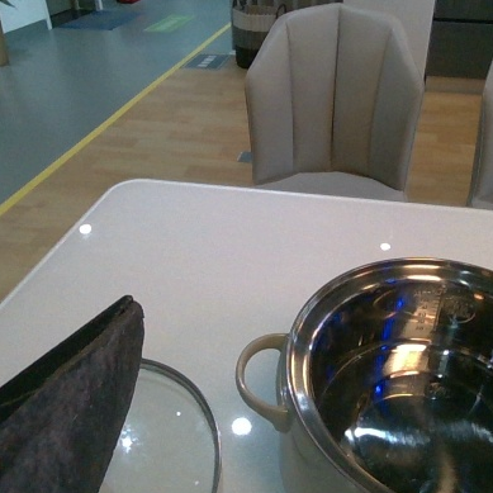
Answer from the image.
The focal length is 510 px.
**Question:** Which way is the pot located at 422,396 from the hand, and how far along each of the hand's axes, in m? Answer in JSON. Use signs: + is left and down and forward.
**Answer:** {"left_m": -0.10, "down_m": 0.30, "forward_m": 0.23}

